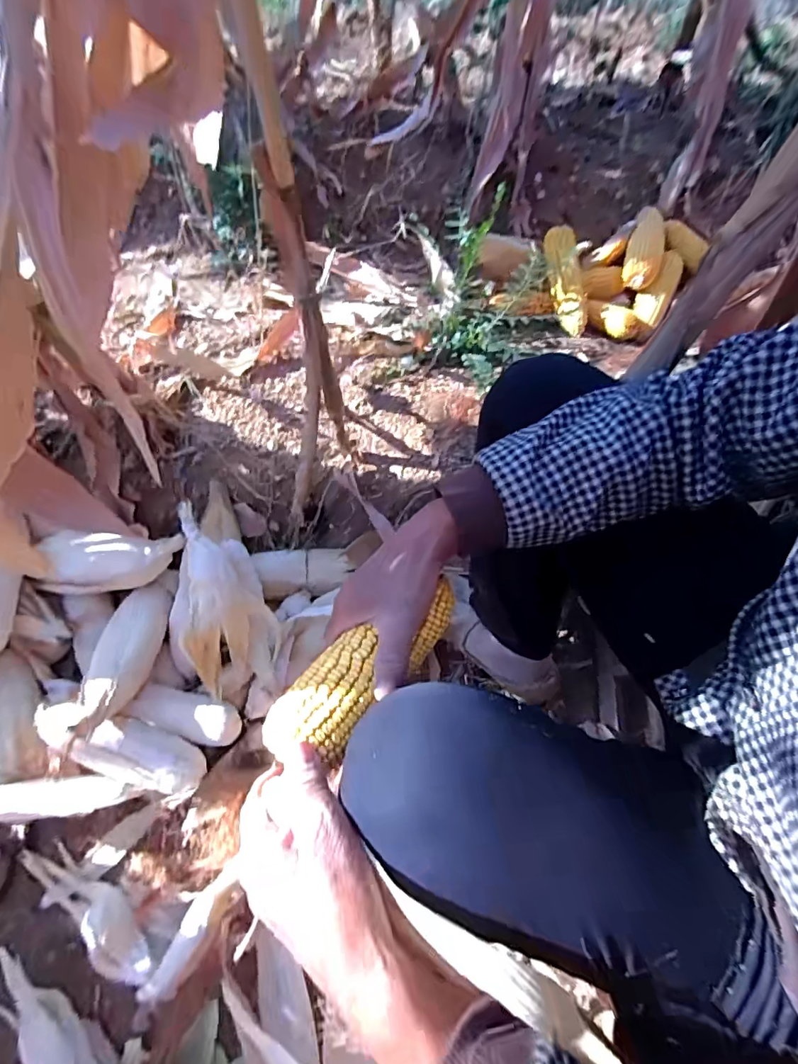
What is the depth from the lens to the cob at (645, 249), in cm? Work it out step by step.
Opposite edges: (655, 208), (634, 291)
Real size parallel to the image plane ~ 16.3 cm
Size in the image = sqrt((655 - 634)**2 + (291 - 208)**2) = 86 px
Focal length ~ 490 px
Distance from the camera = focal length * real size / size in the image = 490 * 16.3 / 86 = 92.9 cm
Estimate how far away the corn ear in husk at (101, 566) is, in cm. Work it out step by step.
Opposite edges: (37, 545), (181, 549)
Real size parallel to the image plane ~ 20.5 cm
Size in the image = sqrt((181 - 37)**2 + (549 - 545)**2) = 144 px
Distance from the camera = focal length * real size / size in the image = 490 * 20.5 / 144 = 69.8 cm
